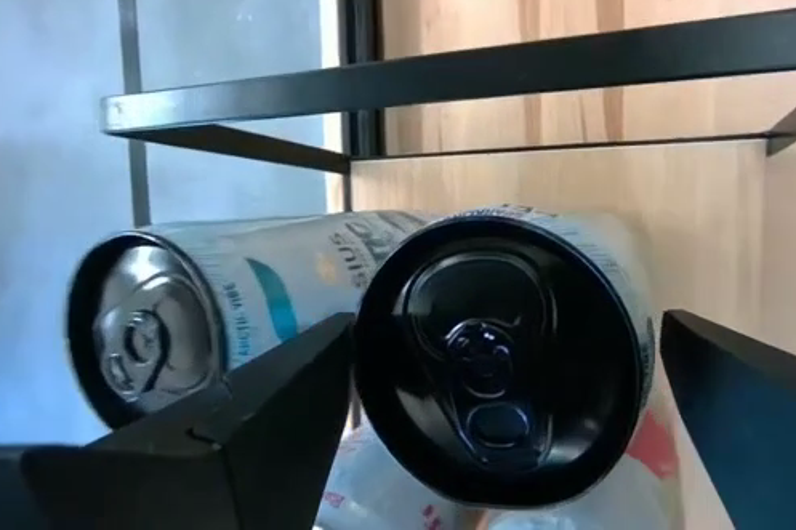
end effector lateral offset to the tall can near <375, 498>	3.9 cm left
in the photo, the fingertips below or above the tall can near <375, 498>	above
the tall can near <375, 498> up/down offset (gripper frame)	7.4 cm down
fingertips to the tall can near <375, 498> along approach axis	2.8 cm
